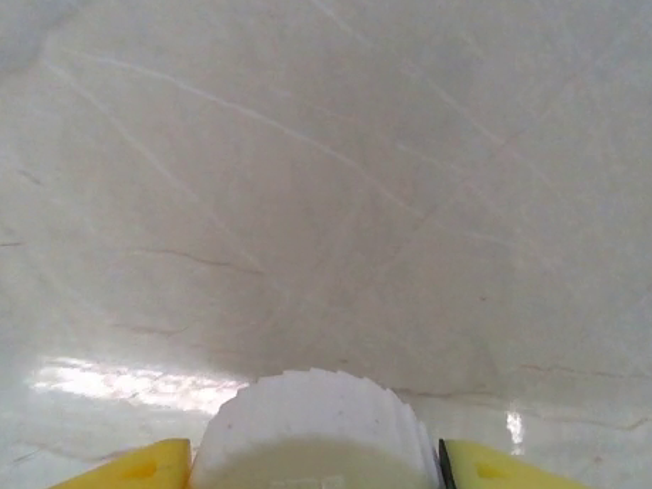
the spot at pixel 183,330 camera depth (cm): 10.9
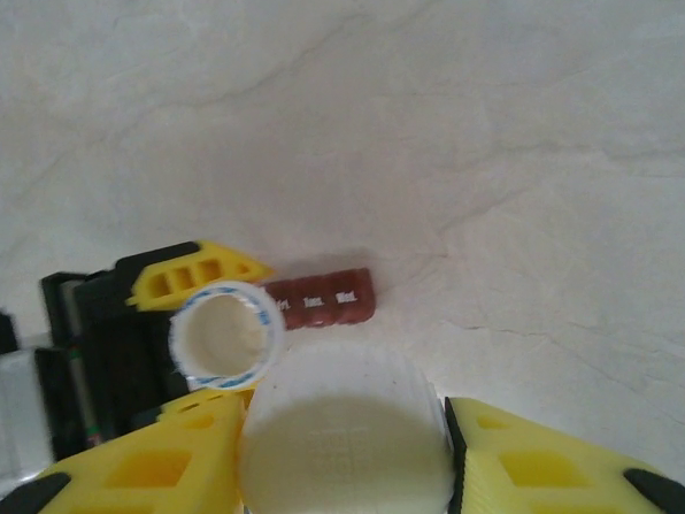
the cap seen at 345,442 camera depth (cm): 7.8
